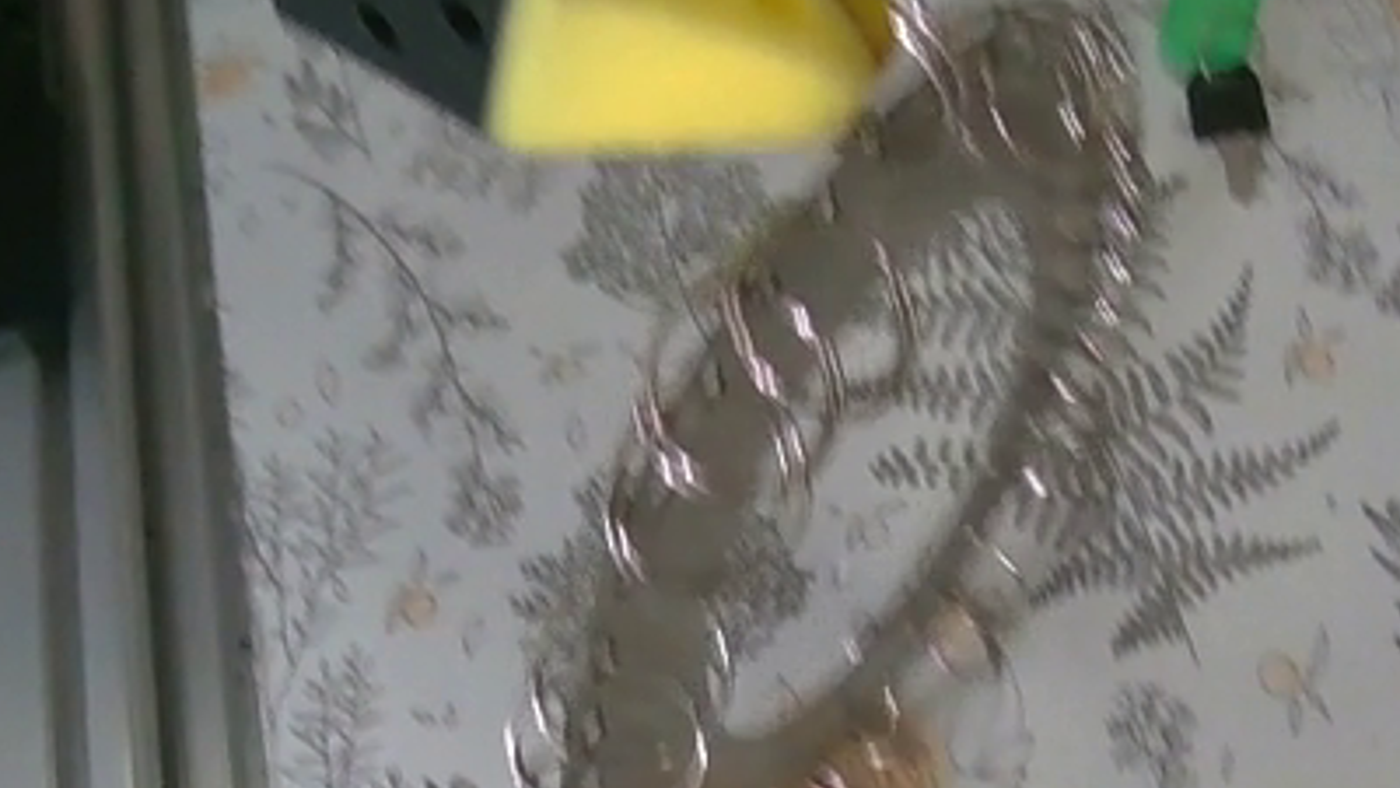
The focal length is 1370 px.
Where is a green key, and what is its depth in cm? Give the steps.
Position in the image: (1212, 1)
Opposite edges: (1168, 0), (1254, 14)
Apparent span = √((1254 - 1168)² + (14 - 0)²) = 87 px
True span ≈ 2.1 cm
Depth = focal length · true span / apparent span = 1370 · 2.1 / 87 = 33.1 cm
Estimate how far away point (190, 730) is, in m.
0.295
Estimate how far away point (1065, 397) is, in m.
0.302
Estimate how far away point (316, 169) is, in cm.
35.2
